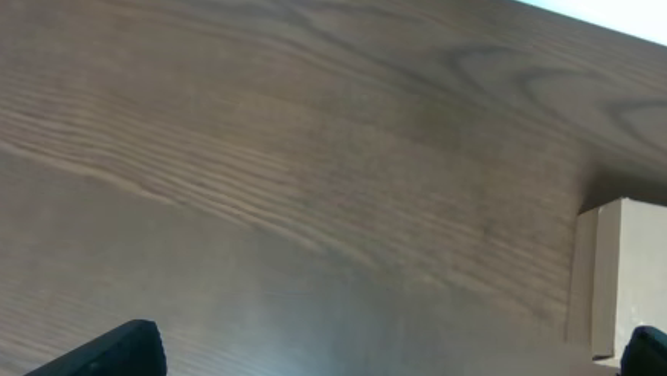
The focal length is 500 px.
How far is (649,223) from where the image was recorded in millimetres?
401

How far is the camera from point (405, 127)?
0.55m

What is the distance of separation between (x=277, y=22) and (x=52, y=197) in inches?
12.08

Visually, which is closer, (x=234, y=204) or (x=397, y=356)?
(x=397, y=356)

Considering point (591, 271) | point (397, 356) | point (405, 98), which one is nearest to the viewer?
point (591, 271)

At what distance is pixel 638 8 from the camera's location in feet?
1.71

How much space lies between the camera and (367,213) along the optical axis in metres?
0.53

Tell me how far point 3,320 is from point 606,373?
0.60m

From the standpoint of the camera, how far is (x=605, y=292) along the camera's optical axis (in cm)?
41.1

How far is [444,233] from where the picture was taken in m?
0.52

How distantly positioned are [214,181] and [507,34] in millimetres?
378

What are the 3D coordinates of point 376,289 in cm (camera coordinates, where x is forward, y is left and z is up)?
(50.7, -4.5, -10.3)

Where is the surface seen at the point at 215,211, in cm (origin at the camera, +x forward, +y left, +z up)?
(53.7, 12.1, -2.4)

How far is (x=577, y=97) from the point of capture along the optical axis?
546 mm

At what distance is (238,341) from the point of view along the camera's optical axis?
1.653 feet

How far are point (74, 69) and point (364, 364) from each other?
45.4cm

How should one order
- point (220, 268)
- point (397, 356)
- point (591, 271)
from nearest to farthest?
point (591, 271) < point (397, 356) < point (220, 268)

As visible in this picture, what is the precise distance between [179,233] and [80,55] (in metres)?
0.24

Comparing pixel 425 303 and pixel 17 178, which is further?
pixel 17 178

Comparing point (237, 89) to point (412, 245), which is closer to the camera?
point (412, 245)

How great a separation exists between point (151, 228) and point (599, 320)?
0.44 m

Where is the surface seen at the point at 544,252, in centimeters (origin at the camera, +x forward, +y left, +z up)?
(50.4, -22.3, -6.9)

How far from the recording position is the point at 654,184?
1.687 feet
